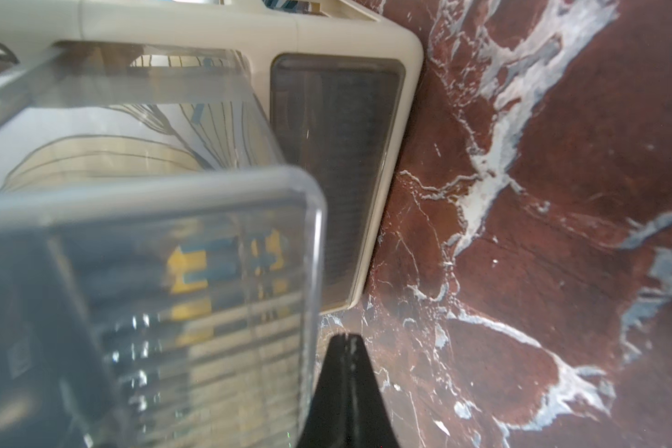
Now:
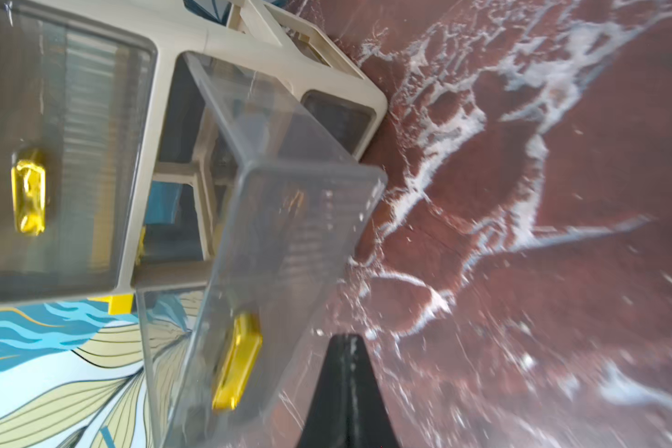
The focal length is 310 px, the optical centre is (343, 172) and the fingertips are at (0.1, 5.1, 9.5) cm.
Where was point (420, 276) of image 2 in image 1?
[527, 327]
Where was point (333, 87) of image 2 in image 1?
[321, 40]
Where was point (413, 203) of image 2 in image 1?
[492, 198]
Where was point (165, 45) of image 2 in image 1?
[22, 41]
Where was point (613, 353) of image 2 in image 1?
out of view
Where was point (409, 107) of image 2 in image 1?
[457, 38]
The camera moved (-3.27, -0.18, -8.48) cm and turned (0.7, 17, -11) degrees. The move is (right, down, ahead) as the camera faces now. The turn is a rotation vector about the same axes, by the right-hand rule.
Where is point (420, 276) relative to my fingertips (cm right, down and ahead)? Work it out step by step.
In image 1: (527, 327)
Lens distortion: small
With the camera's turn undone = (527, 327) rotated by (-0.7, -17, 11) degrees = (391, 336)
Parallax in y = 336 − 276 = 60 px
Pixels from centre = 336 − 172 = 164 px
Depth = (focal length × move down − pixels from centre × move ahead) ÷ parallax = (310 × (-0.18) − 164 × (-8.48)) ÷ 60 = (-55.8 − (-1390.72)) ÷ 60 = 1334.92 ÷ 60 = 22.2 cm
Right of the camera ≈ 5.6 cm
Down from the camera ≈ 6.9 cm
From the fingertips = (right, down, depth) − fingertips = (5.6, 6.9, 22.2) − (0.1, 5.1, 9.5) = (5.5, 1.8, 12.7) cm
Between the fingers? no
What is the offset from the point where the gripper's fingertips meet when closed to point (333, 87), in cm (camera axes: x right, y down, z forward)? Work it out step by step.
In image 1: (321, 40)
Lens distortion: small
With the camera's turn undone = (321, 40) rotated by (-0.7, -17, 11) degrees = (252, 26)
Parallax in x = 252 − 333 = -81 px
Pixels from centre = 252 − 343 = -91 px
Depth = (focal length × move right − pixels from centre × move ahead) ÷ parallax = (310 × (-3.27) − (-91) × (-8.48)) ÷ (-81) = (-1013.7 − 771.68) ÷ (-81) = -1785.38 ÷ (-81) = 22.0 cm
Right of the camera ≈ -0.6 cm
Down from the camera ≈ -5.7 cm
From the fingertips = (right, down, depth) − fingertips = (-0.6, -5.7, 22.0) − (0.1, 5.1, 9.5) = (-0.7, -10.8, 12.5) cm
Between the fingers? no
